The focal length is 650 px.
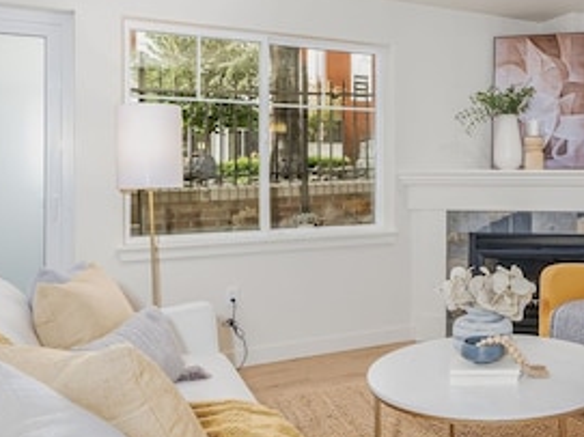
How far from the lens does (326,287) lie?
430cm

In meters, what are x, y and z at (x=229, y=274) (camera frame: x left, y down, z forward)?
(0.34, 0.34, 4.12)

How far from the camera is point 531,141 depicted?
13.7ft

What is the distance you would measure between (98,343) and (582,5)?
3686mm

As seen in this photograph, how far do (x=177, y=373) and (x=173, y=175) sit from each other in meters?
1.29

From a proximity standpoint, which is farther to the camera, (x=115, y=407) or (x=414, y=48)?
(x=414, y=48)

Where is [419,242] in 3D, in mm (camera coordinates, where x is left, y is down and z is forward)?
(-876, 162, 4353)

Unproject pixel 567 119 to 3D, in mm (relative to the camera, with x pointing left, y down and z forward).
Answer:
(-1911, -694, 4196)

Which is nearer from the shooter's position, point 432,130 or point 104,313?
point 104,313

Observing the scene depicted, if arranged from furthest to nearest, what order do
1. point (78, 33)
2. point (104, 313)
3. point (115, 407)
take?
point (78, 33) > point (104, 313) > point (115, 407)

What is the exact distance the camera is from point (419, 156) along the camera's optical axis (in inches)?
173

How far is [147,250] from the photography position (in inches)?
155

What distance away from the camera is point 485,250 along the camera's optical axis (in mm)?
4246

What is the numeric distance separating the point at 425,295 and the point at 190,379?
7.48 feet

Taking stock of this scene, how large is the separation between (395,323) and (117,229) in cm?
184

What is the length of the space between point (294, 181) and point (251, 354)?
111cm

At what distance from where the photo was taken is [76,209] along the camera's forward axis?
386 centimetres

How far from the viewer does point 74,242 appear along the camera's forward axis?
3895 mm

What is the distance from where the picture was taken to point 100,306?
2517 mm

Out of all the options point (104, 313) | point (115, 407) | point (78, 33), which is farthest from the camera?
point (78, 33)

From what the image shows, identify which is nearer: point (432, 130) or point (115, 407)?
point (115, 407)

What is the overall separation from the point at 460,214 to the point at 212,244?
1.61m

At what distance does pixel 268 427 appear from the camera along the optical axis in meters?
1.90
